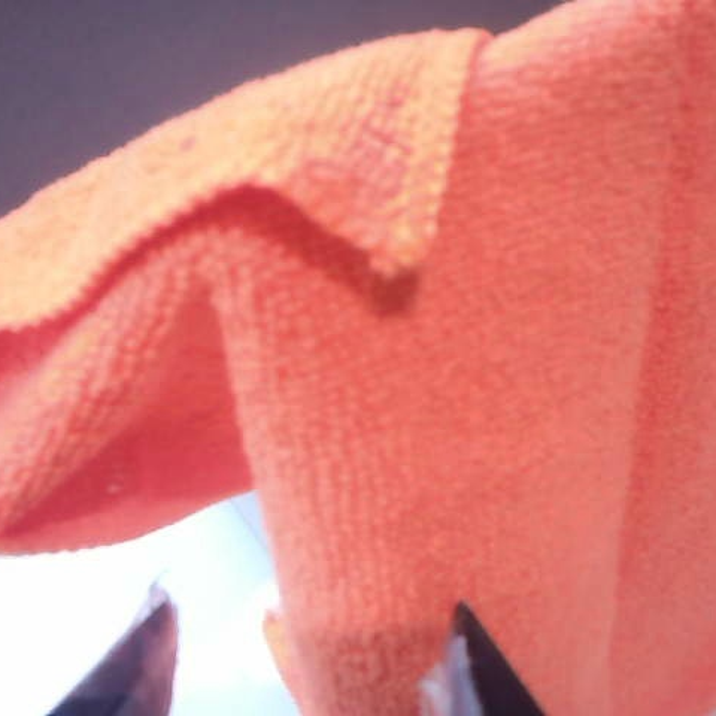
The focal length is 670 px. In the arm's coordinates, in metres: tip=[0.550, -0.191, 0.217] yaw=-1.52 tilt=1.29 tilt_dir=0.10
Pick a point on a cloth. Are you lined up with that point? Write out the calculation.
Cloth: at (482, 373)
Spot straight below the gripper: (308, 630)
Offset right in the picture ≈ 0.026 m
Offset up in the picture ≈ 0.026 m
Picture right, in the arm's axes = (cos(yaw), sin(yaw)) = (cos(-1.52), sin(-1.52)) = (0.051, -0.999)
Picture up, in the arm's axes = (-sin(yaw), cos(yaw)) = (0.999, 0.051)
Move = offset right × picture right + offset up × picture up = 0.026 × (0.051, -0.999) + 0.026 × (0.999, 0.051) = (0.027, -0.025) m
Goal = tip + move = (0.550, -0.191) + (0.027, -0.025) = (0.577, -0.216) m
Length of the move = √(0.027² + (-0.025)²) = 0.037 m
Lined up (within 0.02 m)? 0.037 ≥ 0.02, so no
